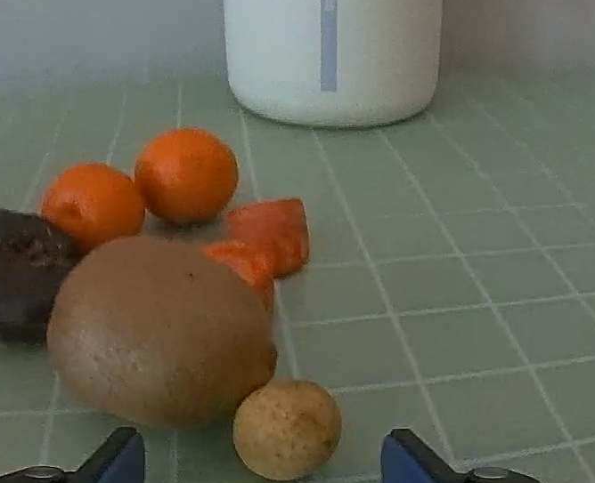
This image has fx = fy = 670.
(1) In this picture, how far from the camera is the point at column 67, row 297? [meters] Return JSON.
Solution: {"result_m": 0.169}
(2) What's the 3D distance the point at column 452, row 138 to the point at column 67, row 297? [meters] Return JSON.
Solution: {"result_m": 0.250}
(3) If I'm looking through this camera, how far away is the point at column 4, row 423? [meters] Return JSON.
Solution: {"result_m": 0.178}
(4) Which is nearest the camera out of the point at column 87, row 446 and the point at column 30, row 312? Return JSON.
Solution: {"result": "point at column 87, row 446"}
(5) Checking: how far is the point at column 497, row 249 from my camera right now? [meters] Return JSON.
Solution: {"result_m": 0.261}
